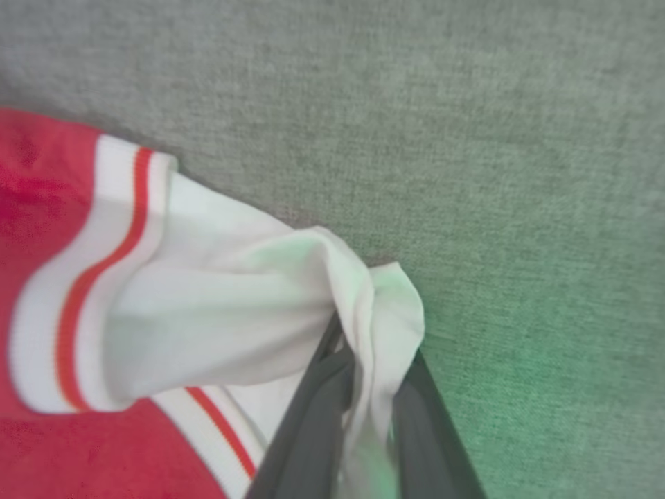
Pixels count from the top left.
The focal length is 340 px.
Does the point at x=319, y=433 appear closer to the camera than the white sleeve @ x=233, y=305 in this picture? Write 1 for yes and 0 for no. 1
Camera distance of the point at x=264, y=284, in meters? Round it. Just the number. 0.09
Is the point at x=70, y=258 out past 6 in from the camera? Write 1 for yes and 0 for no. 0
